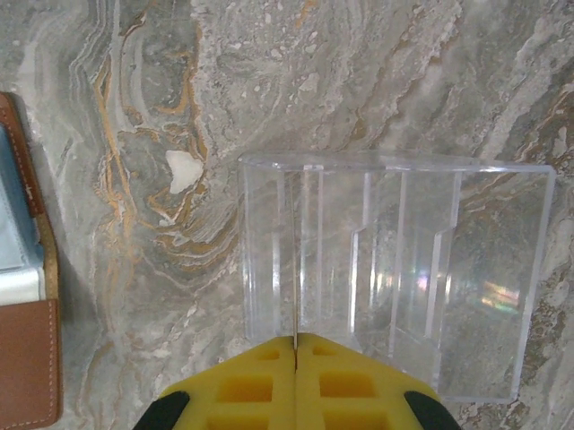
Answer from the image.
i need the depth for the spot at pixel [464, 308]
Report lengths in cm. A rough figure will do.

About 21 cm.

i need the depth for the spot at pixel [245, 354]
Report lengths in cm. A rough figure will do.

About 8 cm.

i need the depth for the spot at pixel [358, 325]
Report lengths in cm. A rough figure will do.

About 20 cm.

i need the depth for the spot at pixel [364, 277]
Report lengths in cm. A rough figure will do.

About 20 cm.

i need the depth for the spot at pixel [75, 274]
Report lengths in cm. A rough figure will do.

About 18 cm.

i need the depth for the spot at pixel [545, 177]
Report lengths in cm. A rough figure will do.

About 20 cm.

